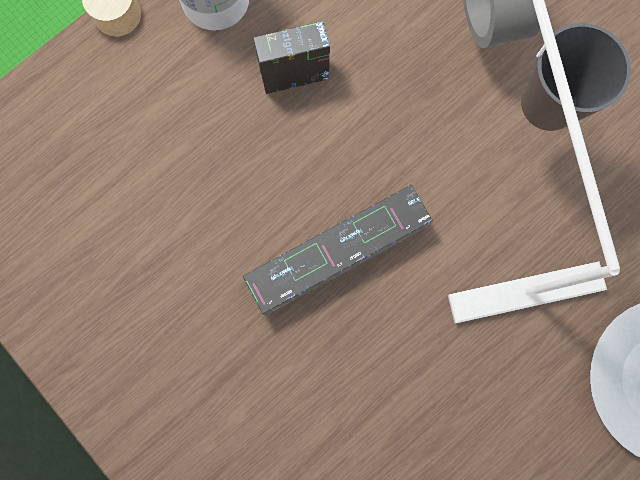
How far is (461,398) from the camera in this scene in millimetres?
721

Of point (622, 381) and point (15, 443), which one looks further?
point (15, 443)

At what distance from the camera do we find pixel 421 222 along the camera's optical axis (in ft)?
2.32

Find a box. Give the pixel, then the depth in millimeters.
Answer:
[337, 250], 702 millimeters

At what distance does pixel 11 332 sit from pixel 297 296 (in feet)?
0.98

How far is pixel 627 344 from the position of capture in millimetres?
721

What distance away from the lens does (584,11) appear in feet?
2.57

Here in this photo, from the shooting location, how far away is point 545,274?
728 mm

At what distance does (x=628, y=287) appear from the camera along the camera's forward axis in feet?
2.42

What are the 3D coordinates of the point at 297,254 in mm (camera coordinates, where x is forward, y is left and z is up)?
(701, 22, -14)

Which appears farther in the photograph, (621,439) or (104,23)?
(104,23)

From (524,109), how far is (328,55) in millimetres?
200

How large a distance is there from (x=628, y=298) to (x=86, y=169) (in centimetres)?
58.8

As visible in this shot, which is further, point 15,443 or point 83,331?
point 15,443

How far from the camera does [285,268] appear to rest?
69.9 centimetres

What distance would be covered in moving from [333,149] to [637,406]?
40.8 cm

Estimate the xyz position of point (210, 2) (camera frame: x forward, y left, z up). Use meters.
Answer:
(0.717, 0.111, 0.241)

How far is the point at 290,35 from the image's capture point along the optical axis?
0.69 meters
